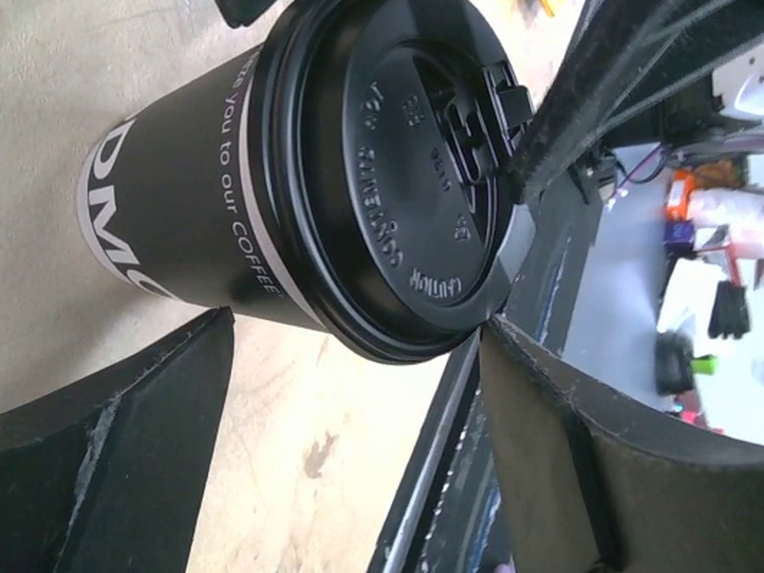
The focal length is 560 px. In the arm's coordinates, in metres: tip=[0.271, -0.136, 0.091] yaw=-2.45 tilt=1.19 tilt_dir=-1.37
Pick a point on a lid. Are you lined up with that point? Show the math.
Lid: pixel (414, 106)
Going straight down, the gripper lands at: (353, 325)
Error right in the picture: about -0.017 m (measured in the arm's xy plane; from this camera angle, the point appears right of the landing spot)
Error up in the picture: about 0.047 m
Picture right, in the arm's axes = (cos(yaw), sin(yaw)) = (cos(-2.45), sin(-2.45)) = (-0.770, -0.638)
Picture up, in the arm's axes = (-sin(yaw), cos(yaw)) = (0.638, -0.770)
Move = error right * picture right + error up * picture up = -0.017 * (-0.770, -0.638) + 0.047 * (0.638, -0.770) = (0.043, -0.025) m
New position = tip + move = (0.271, -0.136) + (0.043, -0.025) = (0.314, -0.161) m
Length of the move = sqrt(0.043^2 + (-0.025)^2) = 0.050 m
Lined up (within 0.02 m)? 0.050 >= 0.02, so no
